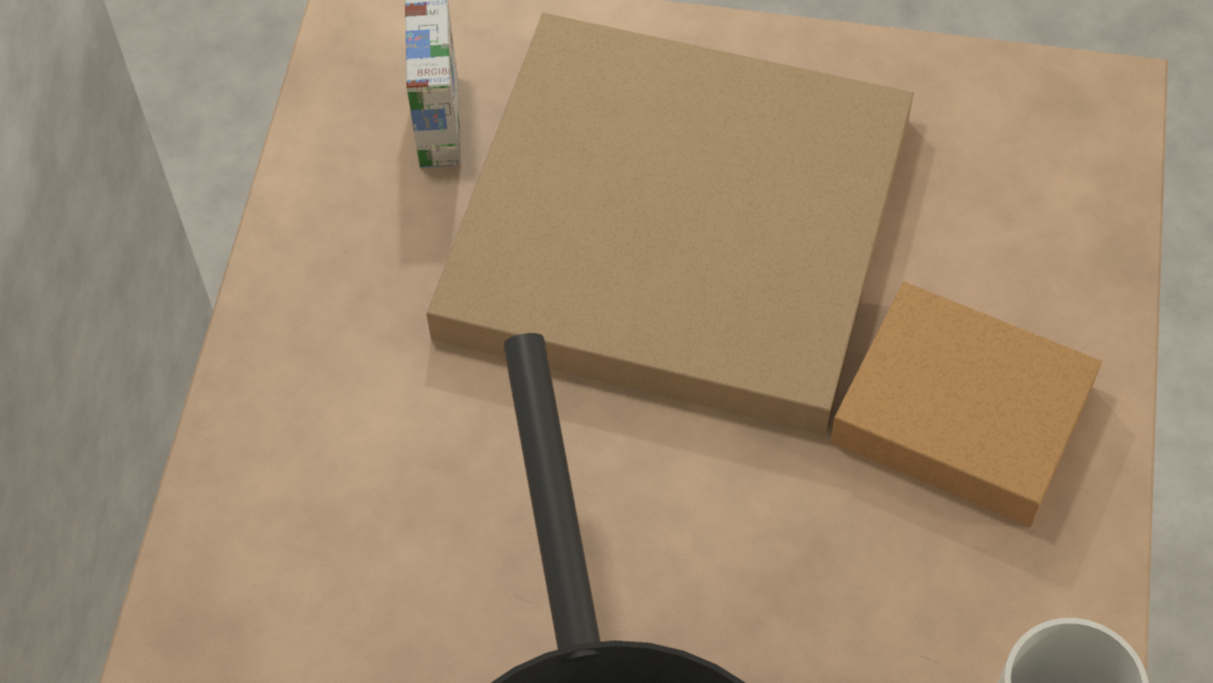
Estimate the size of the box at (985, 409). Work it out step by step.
True span ≈ 12.4 cm
Opposite edges: (865, 358), (1066, 444)
Span in the image = √((1066 − 865)² + (444 − 358)²) = 219 px
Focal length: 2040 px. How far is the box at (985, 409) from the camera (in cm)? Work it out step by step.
Distance from the camera = focal length × true span / span in the image = 2040 × 12.4 / 219 = 115.5 cm
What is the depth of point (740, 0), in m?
2.31
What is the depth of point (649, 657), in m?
1.02
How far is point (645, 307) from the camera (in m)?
1.21
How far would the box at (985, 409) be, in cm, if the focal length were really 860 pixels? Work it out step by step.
Distance from the camera = focal length × true span / span in the image = 860 × 12.4 / 219 = 48.7 cm
